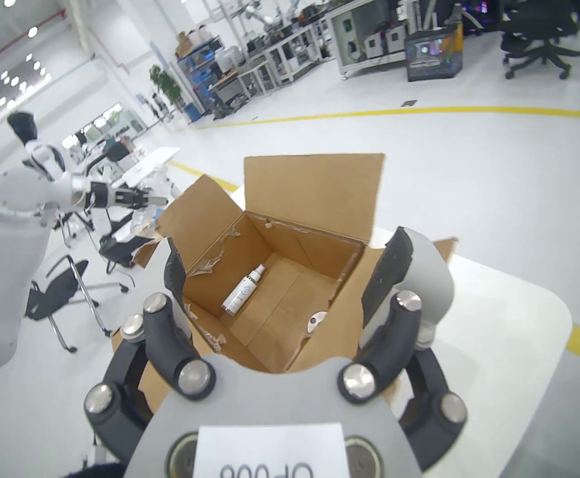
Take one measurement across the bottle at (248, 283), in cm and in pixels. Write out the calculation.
Physical size ≈ 13.6 cm
Edges: (226, 312), (263, 265)
Size in pixels = √((263 − 226)² + (312 − 265)²) = 60 px
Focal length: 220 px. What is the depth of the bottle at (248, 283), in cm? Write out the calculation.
Depth = focal length × physical size / size in pixels = 220 × 13.6 / 60 = 49.9 cm
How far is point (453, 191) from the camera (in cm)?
116.3
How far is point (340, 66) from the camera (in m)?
3.004
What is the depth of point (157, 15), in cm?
468.4
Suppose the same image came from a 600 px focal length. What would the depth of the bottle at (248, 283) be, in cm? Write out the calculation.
Depth = focal length × physical size / size in pixels = 600 × 13.6 / 60 = 136.0 cm
